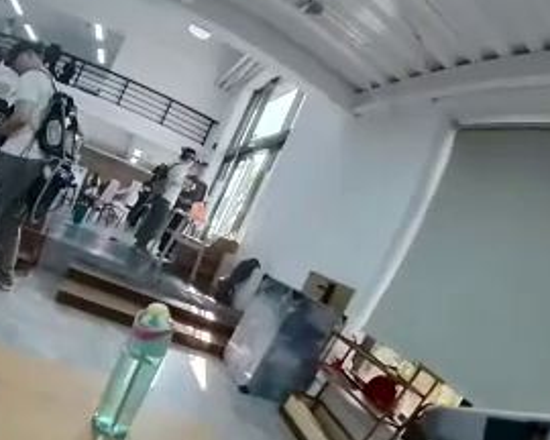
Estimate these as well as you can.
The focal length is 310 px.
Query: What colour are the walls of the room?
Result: White
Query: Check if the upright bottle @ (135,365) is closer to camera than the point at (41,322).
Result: yes
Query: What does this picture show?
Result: A tilted view of a bright indoor space with a bottle in the foreground, people wearing backpacks, some steps, and a railing on an upper level.
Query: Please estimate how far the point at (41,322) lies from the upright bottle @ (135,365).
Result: Estimated: 1.45 m.
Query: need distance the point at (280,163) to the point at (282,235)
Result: Estimated: 1.18 m.
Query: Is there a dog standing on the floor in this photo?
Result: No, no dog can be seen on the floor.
